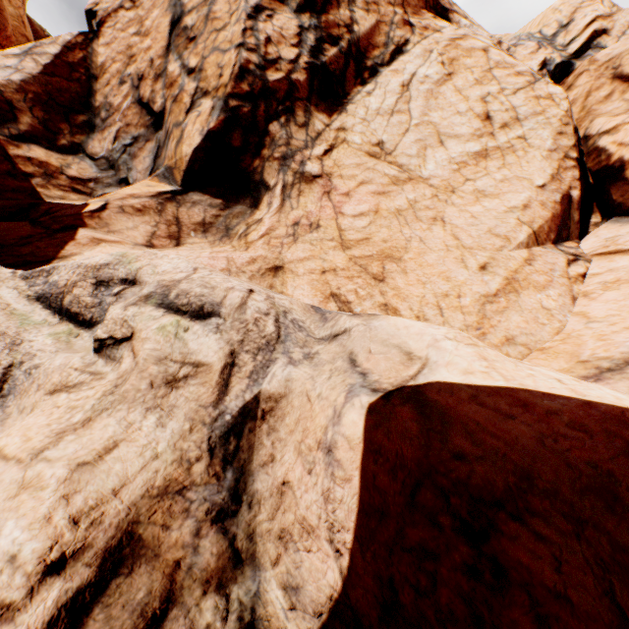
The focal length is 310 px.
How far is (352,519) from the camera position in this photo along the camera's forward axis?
2266 mm

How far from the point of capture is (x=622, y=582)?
3.97ft

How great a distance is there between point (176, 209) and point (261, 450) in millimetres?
10481

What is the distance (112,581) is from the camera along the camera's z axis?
2523mm

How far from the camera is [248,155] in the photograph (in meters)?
12.4

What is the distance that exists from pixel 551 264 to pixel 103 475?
37.7 feet

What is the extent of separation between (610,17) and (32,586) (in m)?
27.2

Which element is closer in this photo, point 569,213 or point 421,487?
point 421,487

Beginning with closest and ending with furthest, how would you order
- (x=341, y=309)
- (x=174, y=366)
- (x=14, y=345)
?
1. (x=174, y=366)
2. (x=14, y=345)
3. (x=341, y=309)

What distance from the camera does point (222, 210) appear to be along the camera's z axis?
12188mm

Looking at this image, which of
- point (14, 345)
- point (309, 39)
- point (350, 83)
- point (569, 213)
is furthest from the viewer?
point (350, 83)

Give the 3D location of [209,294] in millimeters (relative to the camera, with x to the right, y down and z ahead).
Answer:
(-1425, -274, 4281)

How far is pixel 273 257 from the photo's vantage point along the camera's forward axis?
990 cm

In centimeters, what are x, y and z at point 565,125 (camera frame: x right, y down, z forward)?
(1001, -754, 1253)

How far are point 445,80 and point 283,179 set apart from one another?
8866 millimetres

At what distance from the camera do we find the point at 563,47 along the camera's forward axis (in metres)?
16.4

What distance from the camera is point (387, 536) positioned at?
206cm

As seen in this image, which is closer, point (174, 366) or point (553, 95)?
point (174, 366)

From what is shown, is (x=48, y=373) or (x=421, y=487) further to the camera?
(x=48, y=373)

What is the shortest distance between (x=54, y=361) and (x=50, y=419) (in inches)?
71.3

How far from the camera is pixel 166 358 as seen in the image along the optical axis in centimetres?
386

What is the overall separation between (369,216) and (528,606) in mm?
10522

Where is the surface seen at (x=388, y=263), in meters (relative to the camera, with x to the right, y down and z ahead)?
(2.30, -1.57, 9.73)
